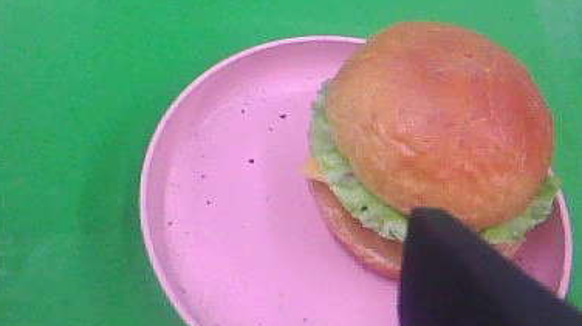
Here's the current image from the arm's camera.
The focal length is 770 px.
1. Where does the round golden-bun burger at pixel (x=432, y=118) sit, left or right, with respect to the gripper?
Right.
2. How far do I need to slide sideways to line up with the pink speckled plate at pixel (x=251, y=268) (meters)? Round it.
0.03 meters to the right.
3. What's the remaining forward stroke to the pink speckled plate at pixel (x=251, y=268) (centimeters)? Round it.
~22 centimeters.
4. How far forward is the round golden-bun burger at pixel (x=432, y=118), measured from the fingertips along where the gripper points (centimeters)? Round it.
~19 centimeters.
